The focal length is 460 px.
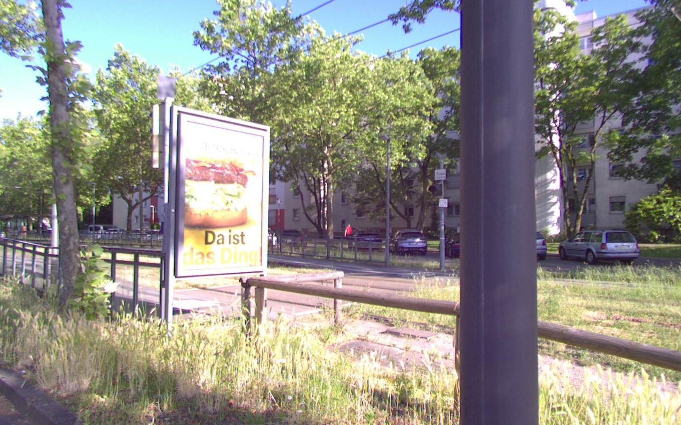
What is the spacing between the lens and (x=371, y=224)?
170 feet

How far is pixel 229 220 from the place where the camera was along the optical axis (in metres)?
5.79

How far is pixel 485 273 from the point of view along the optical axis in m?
14.3

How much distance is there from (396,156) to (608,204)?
19375 mm

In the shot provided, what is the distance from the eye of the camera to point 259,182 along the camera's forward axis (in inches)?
244

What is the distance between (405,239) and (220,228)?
2098 centimetres

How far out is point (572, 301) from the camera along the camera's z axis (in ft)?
28.4

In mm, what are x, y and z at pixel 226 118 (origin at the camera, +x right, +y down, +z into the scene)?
(-1434, -1156, 5812)

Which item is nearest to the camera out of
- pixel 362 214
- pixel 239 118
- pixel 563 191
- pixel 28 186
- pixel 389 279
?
pixel 239 118

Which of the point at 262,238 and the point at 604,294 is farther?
the point at 604,294

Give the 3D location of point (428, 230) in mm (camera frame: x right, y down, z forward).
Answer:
(8506, 1698, 45192)

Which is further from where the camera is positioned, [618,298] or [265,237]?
[618,298]

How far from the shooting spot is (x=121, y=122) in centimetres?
2815

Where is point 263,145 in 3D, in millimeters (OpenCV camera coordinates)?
(-1057, -881, 6267)

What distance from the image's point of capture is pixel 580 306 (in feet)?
24.5

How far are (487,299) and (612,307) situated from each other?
2031mm

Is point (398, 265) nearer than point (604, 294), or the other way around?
point (604, 294)

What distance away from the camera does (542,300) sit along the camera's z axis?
8.07 metres

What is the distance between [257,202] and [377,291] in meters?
4.89

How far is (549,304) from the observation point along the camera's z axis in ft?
25.7

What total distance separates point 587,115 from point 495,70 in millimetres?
30160

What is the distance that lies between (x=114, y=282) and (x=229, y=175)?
205 cm

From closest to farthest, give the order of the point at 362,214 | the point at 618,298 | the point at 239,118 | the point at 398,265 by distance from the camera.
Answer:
the point at 239,118, the point at 618,298, the point at 398,265, the point at 362,214
